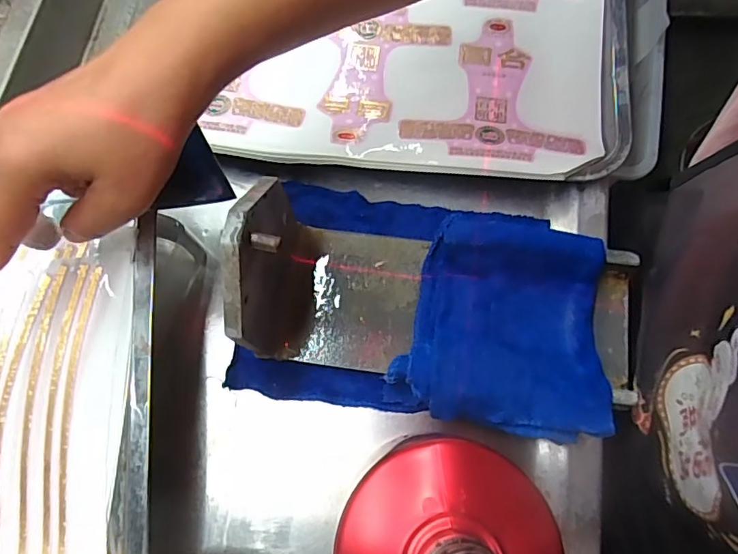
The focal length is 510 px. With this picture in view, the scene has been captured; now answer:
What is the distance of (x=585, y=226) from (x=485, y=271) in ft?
0.334

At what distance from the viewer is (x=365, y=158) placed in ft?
1.235

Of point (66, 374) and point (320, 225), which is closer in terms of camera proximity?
point (66, 374)

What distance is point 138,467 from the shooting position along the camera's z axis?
28.3cm

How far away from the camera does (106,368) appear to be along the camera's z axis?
0.303m

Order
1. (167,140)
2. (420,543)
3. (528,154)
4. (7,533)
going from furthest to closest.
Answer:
(528,154)
(7,533)
(167,140)
(420,543)

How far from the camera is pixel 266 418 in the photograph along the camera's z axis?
0.354 meters

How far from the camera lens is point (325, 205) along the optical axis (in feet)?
1.289

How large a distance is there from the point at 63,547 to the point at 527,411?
0.277 m

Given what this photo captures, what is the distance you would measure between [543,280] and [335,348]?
14.8cm

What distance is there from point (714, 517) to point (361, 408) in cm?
20.6

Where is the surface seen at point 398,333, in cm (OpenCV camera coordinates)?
(2.1, 4.0, 35.5)

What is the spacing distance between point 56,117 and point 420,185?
0.821 feet

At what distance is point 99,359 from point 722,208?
0.349 metres

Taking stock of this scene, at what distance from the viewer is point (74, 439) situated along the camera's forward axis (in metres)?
0.300

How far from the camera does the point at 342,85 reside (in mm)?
417

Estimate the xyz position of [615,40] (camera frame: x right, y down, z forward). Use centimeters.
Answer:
(19.8, -18.9, 40.8)

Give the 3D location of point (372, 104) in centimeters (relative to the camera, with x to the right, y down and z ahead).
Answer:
(0.2, -13.8, 40.6)

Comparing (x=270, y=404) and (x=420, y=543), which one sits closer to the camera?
(x=420, y=543)

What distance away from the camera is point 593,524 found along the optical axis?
0.324 metres

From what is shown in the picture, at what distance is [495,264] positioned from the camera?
334 mm

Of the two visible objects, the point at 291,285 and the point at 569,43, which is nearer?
the point at 291,285

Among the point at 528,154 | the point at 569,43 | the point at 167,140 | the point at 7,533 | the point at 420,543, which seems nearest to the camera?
the point at 420,543
